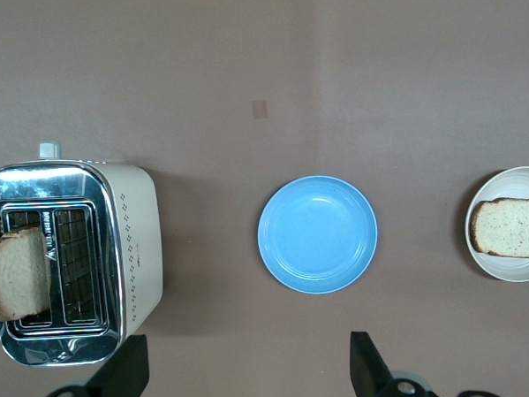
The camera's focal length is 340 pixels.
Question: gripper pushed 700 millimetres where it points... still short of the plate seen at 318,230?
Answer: no

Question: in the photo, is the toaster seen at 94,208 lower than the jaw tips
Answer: no

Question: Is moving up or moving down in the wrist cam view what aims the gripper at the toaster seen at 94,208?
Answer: up

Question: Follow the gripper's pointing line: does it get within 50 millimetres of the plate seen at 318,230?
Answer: no

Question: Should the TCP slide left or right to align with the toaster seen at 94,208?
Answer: left

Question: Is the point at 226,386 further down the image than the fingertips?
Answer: yes

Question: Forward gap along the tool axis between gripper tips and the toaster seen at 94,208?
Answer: around 234 millimetres

